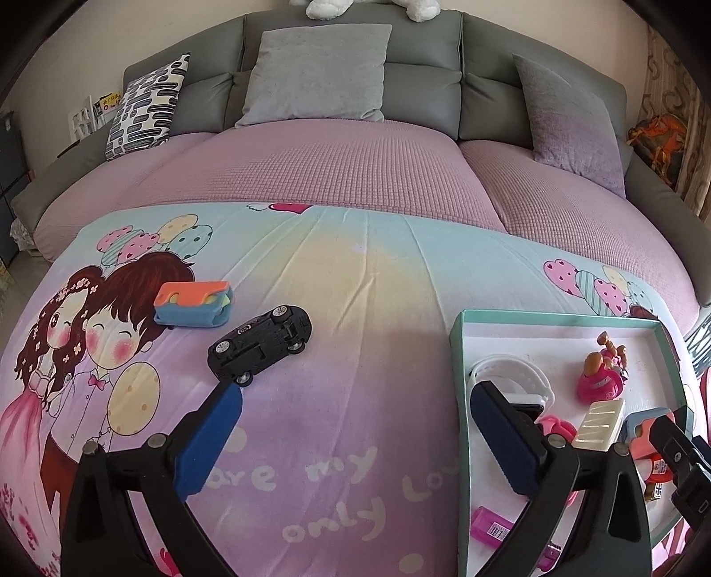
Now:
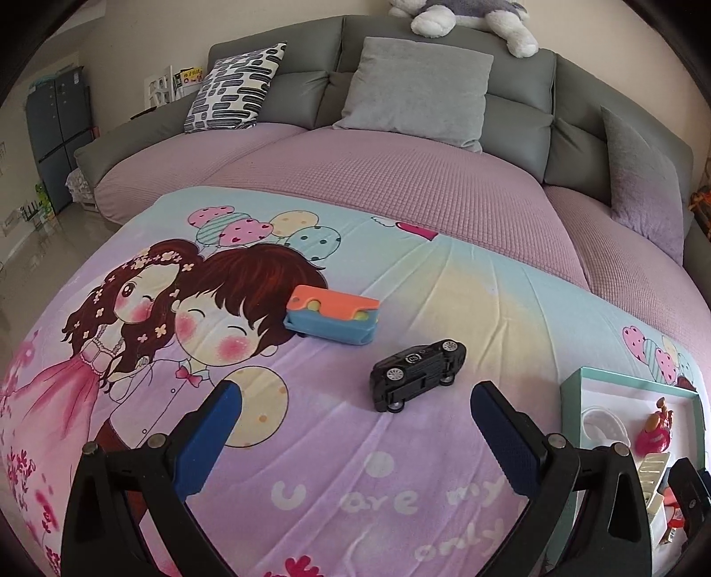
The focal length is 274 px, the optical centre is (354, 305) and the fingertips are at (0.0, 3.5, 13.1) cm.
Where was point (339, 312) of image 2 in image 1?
[192, 299]
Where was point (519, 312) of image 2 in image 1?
[391, 264]
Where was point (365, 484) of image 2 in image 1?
[223, 459]
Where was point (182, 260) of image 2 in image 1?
[90, 284]
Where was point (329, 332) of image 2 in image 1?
[186, 320]
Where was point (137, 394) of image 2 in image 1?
[66, 407]
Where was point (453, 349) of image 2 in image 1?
[282, 313]
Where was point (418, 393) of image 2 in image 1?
[266, 365]
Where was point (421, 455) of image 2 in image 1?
[272, 428]
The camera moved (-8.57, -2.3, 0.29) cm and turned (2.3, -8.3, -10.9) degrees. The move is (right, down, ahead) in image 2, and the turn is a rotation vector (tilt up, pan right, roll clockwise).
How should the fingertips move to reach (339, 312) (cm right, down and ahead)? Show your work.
Match in image 1: (192, 299)
Lens distortion: too large to triangulate
Estimated depth ≈ 20.4 cm
Right of the camera = (x - centre x) * depth / focal length = (339 - 354) * 20.4 / 274 = -1.1 cm
Down from the camera = (y - centre y) * depth / focal length = (312 - 305) * 20.4 / 274 = 0.5 cm
From the fingertips = (right, down, depth) - fingertips = (-1.1, 0.5, 20.4) - (0.0, 3.5, 13.1) = (-1.1, -3.0, 7.3) cm
If I closed now, would that point be between the fingertips? no
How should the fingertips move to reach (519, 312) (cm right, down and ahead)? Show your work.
Match in image 1: (391, 264)
Lens distortion: too large to triangulate
Estimated depth ≈ 22.9 cm
Right of the camera ≈ 15.9 cm
Down from the camera ≈ 0.6 cm
From the fingertips = (right, down, depth) - fingertips = (15.9, 0.6, 22.9) - (0.0, 3.5, 13.1) = (15.9, -2.9, 9.8) cm
If I closed now, would that point be between the fingertips? no
